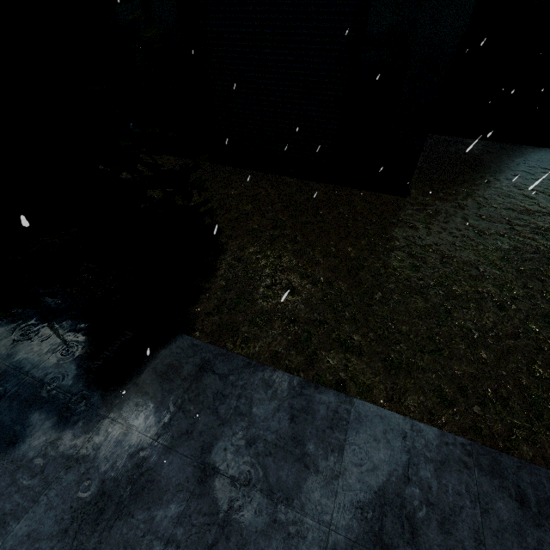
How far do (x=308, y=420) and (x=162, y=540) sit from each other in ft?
5.36

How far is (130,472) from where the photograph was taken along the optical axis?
2652 mm

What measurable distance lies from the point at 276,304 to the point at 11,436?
345cm

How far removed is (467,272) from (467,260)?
448mm

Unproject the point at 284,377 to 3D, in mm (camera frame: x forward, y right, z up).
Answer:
(3432, 123, -1282)

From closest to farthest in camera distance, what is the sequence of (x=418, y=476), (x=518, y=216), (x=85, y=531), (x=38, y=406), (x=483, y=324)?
(x=85, y=531) < (x=418, y=476) < (x=38, y=406) < (x=483, y=324) < (x=518, y=216)

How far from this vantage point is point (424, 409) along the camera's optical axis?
3.33 m

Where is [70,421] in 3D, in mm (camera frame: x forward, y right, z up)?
(2979, -2220, -1587)

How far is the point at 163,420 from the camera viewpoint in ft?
9.88

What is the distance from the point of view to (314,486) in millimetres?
2605

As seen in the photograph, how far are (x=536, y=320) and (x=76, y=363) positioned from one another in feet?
22.5

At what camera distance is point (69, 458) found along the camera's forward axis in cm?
272

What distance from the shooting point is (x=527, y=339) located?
4.16m

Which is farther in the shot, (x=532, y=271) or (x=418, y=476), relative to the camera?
(x=532, y=271)

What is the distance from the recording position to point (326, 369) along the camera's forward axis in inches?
146

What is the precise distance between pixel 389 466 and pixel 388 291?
9.18 feet

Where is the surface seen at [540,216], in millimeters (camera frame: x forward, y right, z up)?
(7160, 6903, 1510)

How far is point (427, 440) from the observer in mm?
2936

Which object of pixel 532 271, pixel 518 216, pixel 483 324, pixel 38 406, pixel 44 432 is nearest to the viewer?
pixel 44 432

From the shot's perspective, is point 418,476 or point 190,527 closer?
point 190,527

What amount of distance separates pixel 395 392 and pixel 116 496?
318 cm

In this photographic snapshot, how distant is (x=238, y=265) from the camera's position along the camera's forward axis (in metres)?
5.32
